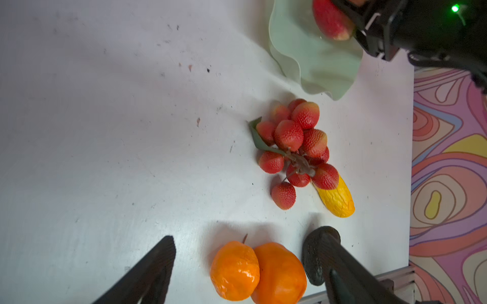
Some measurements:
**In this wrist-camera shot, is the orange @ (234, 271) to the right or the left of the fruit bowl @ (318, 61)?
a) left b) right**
a) left

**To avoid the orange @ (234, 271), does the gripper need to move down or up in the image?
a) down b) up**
b) up

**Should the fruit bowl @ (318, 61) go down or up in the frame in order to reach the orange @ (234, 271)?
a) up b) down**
b) down

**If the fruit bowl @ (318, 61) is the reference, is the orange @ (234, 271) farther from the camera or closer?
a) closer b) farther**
a) closer

